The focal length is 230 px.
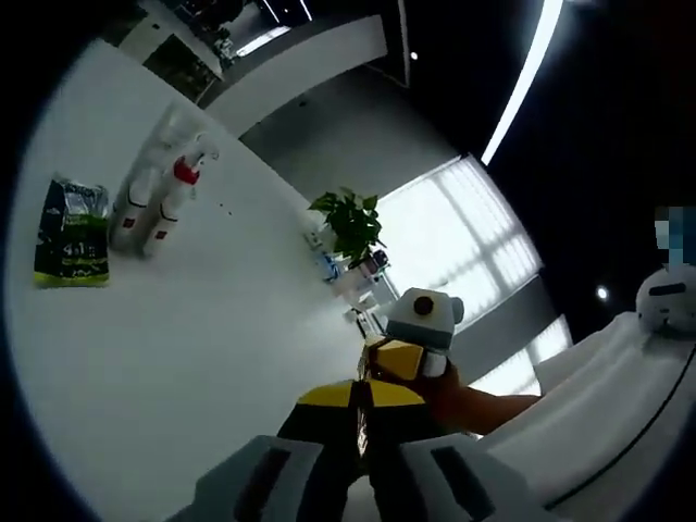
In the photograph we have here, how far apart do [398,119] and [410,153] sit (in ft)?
1.960

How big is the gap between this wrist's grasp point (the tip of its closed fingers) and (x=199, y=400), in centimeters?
21.5

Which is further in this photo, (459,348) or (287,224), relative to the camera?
(459,348)

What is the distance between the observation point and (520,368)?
2.076 m

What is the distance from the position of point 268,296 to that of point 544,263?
295.6cm

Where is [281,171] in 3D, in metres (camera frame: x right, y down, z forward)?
(-1.012, -1.366, 2.664)

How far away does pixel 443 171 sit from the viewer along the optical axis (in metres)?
2.400

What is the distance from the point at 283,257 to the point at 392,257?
187.4cm

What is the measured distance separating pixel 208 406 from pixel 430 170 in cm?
279.2

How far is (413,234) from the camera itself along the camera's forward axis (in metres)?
2.420

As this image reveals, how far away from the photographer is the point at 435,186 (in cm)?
241.0

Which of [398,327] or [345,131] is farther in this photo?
[345,131]

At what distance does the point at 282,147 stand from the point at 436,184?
209.1cm

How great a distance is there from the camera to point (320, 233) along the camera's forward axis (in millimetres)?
1047

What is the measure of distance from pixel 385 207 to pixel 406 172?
49.6cm

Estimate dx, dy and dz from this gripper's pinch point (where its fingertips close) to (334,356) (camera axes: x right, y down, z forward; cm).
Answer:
(-6.1, 16.1, 45.5)

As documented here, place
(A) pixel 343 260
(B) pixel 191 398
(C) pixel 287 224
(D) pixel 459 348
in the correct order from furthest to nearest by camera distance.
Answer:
(D) pixel 459 348, (A) pixel 343 260, (C) pixel 287 224, (B) pixel 191 398

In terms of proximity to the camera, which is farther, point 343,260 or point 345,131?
point 345,131

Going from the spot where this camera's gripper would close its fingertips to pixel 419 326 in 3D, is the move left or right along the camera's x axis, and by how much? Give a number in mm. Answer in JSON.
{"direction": "right", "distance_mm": 68}

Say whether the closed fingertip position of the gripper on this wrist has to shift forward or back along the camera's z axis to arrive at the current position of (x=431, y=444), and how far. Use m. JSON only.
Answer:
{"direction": "back", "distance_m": 0.070}

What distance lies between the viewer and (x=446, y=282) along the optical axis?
7.634 feet

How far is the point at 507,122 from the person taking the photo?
1368 millimetres

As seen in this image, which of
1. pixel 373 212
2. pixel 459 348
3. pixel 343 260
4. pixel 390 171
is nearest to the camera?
pixel 343 260

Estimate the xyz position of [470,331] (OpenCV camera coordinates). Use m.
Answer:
(1.211, 0.599, 2.238)

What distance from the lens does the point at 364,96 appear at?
2.549 metres

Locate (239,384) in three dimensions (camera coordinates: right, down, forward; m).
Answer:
(-0.165, 0.151, 0.264)

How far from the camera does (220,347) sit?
0.274m
